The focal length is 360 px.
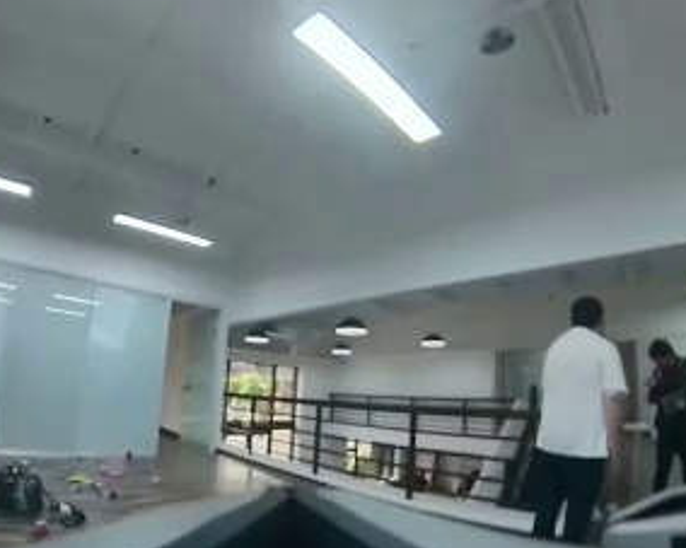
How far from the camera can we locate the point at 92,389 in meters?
3.684

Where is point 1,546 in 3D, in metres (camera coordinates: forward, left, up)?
(1.162, 1.880, -1.504)

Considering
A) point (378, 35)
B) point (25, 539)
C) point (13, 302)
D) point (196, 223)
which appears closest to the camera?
point (25, 539)

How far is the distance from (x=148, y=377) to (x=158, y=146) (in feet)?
9.679

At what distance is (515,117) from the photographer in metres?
3.281

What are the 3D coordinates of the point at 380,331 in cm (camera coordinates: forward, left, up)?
(565.6, -59.0, -88.8)

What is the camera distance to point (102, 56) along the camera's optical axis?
2.446m

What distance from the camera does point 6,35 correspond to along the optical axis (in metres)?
1.955

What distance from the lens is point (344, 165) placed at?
4.145 meters

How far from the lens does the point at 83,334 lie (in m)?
3.752

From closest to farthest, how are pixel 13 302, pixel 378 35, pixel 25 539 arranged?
1. pixel 25 539
2. pixel 378 35
3. pixel 13 302

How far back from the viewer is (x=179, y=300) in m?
4.913

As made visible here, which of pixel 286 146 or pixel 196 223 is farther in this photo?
pixel 196 223

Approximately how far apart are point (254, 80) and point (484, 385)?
173.33 inches

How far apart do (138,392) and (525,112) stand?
17.589 ft

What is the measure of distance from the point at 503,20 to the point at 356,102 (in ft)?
4.539

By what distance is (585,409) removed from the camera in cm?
187.9

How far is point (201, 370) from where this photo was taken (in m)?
5.268

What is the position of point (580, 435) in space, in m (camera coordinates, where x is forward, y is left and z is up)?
(1.861, -1.406, -0.882)

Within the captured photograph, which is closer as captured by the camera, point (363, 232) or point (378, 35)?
point (378, 35)

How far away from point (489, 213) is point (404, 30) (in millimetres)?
1682

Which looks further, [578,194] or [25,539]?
[578,194]

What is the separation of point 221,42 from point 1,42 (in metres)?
1.850
